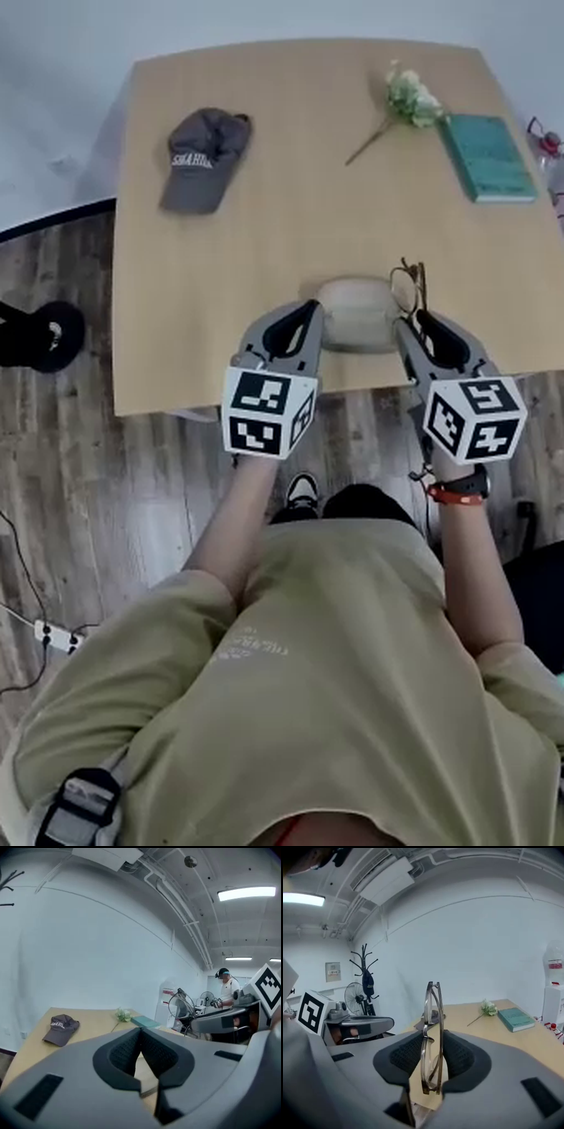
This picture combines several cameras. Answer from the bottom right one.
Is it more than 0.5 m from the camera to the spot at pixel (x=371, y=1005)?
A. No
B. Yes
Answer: B
